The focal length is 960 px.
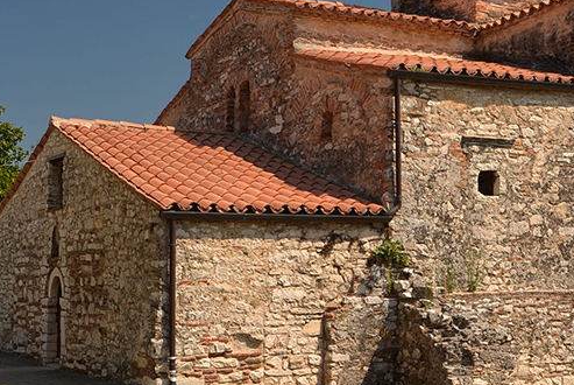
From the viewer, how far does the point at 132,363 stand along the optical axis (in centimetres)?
1347

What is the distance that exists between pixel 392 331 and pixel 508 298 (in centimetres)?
169

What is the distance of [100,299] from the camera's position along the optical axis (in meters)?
14.8

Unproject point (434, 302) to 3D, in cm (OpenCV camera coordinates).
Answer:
(204, 150, 1328)

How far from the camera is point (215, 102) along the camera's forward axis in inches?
724

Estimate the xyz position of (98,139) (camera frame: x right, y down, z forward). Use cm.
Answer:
(-301, -87, 1558)

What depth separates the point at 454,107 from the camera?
45.8 feet

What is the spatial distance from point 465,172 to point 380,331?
2648mm

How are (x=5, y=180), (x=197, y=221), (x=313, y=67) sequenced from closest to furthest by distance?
(x=197, y=221) < (x=313, y=67) < (x=5, y=180)

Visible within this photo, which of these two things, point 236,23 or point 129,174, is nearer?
point 129,174

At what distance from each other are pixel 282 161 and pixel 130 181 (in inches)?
113

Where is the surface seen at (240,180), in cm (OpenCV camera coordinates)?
(-67, -19, 1401)

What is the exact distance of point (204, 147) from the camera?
15583mm

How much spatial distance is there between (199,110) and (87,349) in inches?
229

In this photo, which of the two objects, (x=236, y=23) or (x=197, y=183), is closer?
(x=197, y=183)

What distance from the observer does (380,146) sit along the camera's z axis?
45.1 feet

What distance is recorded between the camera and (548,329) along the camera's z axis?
537 inches

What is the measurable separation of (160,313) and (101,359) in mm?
2468

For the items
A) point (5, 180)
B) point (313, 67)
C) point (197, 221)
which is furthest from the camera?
point (5, 180)

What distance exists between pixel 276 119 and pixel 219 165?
1.94 metres

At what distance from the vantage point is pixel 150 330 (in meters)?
12.9

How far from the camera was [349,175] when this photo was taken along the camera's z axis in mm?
14375

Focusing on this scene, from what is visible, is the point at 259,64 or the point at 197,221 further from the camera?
the point at 259,64
